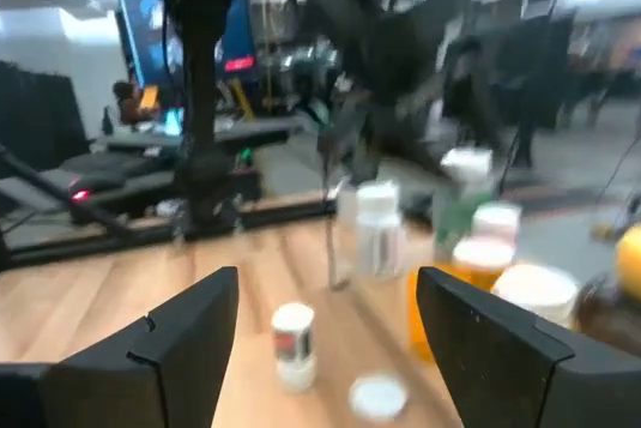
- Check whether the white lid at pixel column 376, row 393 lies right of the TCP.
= Yes.
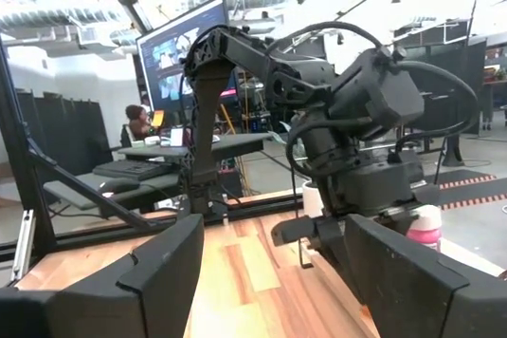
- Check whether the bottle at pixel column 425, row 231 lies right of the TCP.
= Yes.
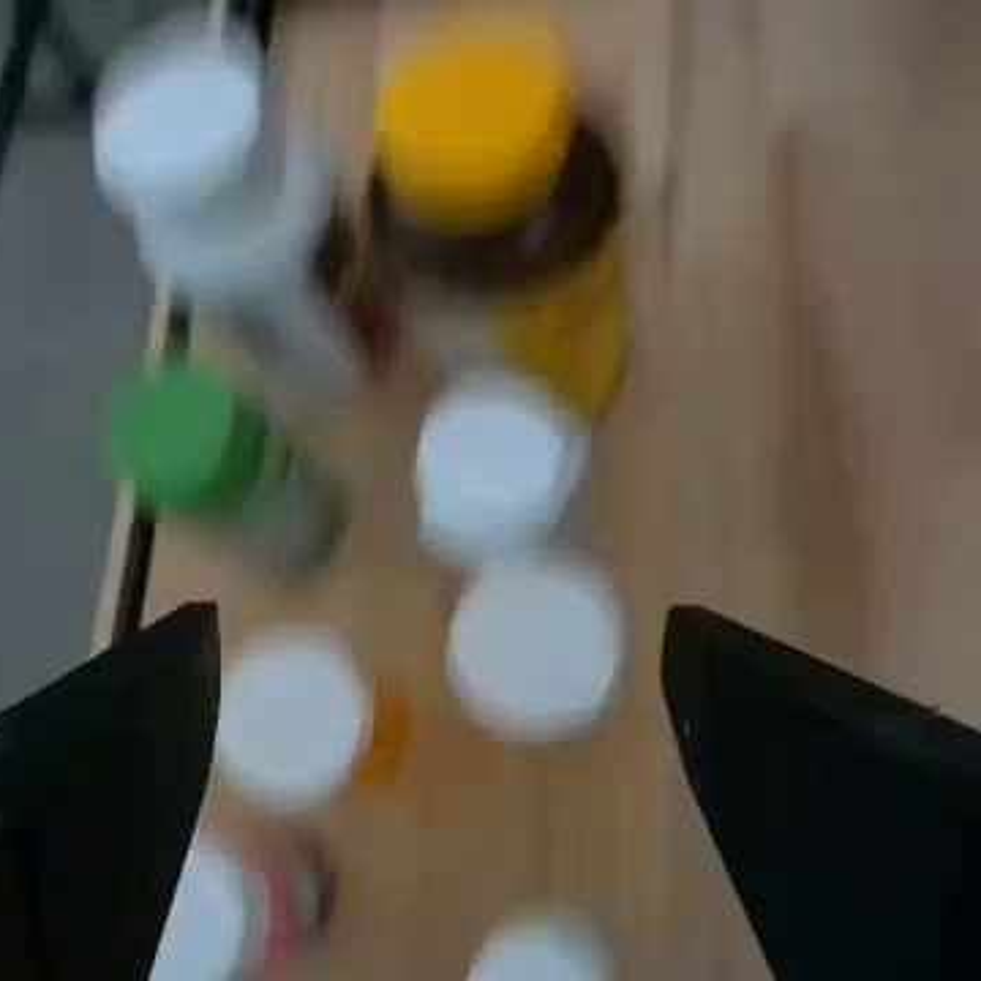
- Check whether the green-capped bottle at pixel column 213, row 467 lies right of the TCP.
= No.
